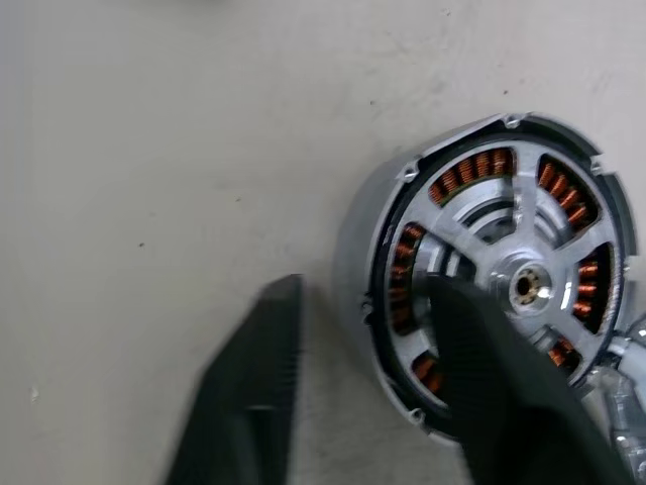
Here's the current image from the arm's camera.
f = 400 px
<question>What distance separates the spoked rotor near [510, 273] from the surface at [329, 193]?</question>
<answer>~5.1 centimeters</answer>
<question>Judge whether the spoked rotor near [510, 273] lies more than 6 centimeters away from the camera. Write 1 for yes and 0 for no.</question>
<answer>1</answer>
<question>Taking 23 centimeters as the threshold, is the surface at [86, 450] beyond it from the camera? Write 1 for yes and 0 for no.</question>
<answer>0</answer>
